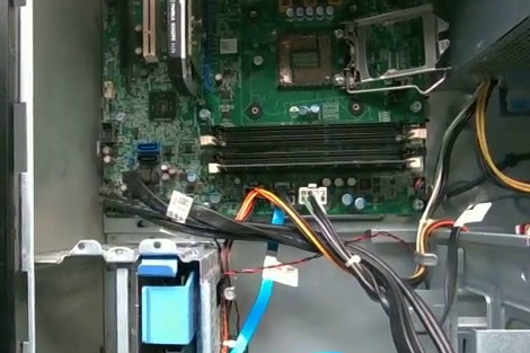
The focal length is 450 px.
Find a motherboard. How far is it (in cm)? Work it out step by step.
Location: (271, 59)
Endpoints: (103, 72), (443, 76)
Span in the image = √((443 − 103)² + (76 − 72)²) = 340 px
Physical span ≈ 25.2 cm
Distance from the camera = focal length × physical span ÷ span in the image = 450 × 25.2 ÷ 340 = 33.4 cm
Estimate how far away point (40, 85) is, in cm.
26.5
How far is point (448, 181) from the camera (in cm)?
32.3
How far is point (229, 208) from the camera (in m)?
0.342
